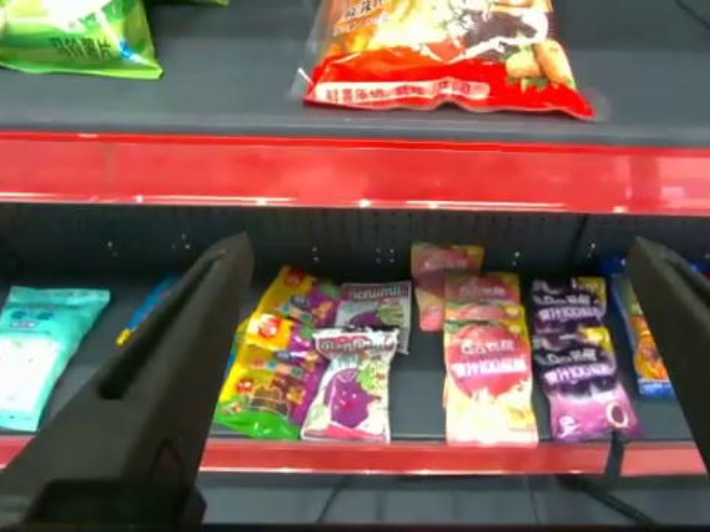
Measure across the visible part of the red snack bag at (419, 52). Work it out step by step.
Actual span ≈ 15.3 cm
Endpoints: (318, 48), (568, 59)
Span in the image = √((568 - 318)² + (59 - 48)²) = 250 px
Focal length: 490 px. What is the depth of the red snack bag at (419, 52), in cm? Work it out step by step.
Distance = focal length × actual span / span in the image = 490 × 15.3 / 250 = 30.0 cm
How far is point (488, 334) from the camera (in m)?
0.642
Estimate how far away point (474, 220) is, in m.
0.716
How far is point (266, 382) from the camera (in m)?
0.604
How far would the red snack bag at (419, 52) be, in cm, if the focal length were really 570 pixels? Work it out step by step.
Distance = focal length × actual span / span in the image = 570 × 15.3 / 250 = 34.9 cm
